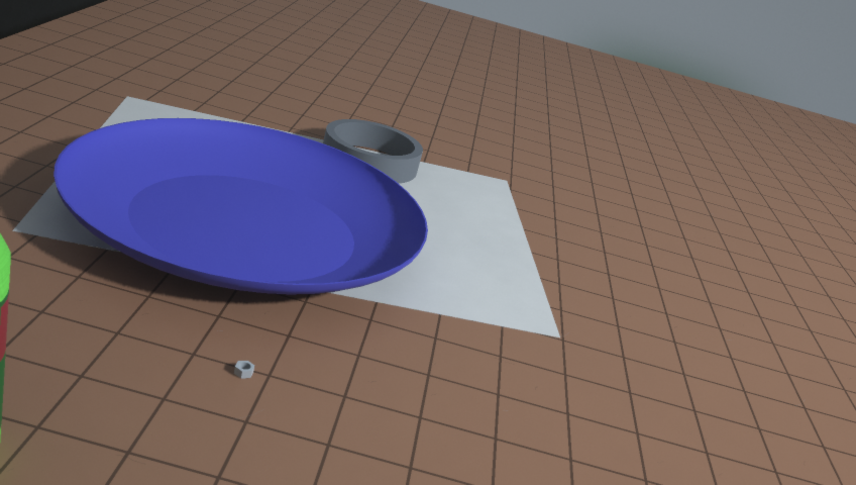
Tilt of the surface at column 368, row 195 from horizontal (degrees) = 27
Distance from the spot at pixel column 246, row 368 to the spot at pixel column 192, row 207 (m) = 0.195
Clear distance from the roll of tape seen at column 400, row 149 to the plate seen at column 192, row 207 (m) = 0.029
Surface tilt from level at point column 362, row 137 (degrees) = 90
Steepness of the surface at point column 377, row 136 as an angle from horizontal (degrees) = 90
